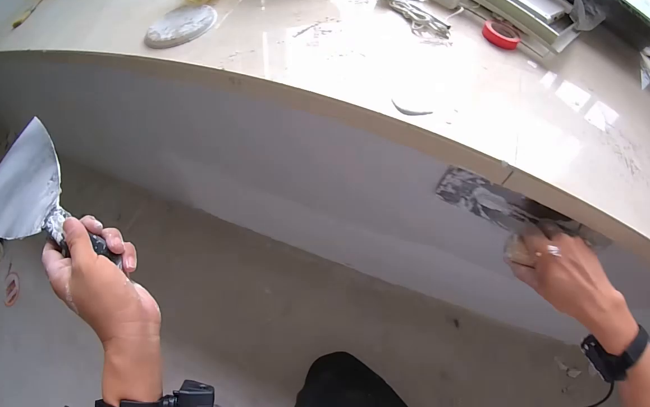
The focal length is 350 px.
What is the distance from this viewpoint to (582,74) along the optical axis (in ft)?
1.42

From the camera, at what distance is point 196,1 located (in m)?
0.45

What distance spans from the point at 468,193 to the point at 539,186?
3.81 inches

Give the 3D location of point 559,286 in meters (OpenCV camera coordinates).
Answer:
(0.248, 0.084, 0.300)

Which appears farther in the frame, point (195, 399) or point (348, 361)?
point (348, 361)

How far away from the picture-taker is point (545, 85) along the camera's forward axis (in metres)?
0.38

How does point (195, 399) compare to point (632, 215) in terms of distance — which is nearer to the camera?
point (195, 399)

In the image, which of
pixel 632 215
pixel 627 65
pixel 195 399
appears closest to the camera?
pixel 195 399

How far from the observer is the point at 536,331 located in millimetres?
703

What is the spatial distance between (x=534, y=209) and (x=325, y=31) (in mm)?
347

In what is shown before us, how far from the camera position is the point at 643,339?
22.7 cm

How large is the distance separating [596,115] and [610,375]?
356mm

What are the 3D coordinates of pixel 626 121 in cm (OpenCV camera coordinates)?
(45.6, -15.0, 37.5)

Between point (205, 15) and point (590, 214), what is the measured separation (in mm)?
547

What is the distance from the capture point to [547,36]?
396 mm

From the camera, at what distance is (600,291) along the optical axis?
0.883ft

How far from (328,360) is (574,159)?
1.758 ft

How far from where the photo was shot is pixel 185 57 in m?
0.37

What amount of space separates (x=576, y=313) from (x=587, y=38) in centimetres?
59.8

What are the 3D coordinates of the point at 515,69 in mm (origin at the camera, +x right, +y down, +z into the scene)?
(247, -192, 393)

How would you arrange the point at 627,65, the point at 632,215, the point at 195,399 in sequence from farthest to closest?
the point at 627,65 > the point at 632,215 > the point at 195,399

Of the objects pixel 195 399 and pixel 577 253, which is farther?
pixel 577 253

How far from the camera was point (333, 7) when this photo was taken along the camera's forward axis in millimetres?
436
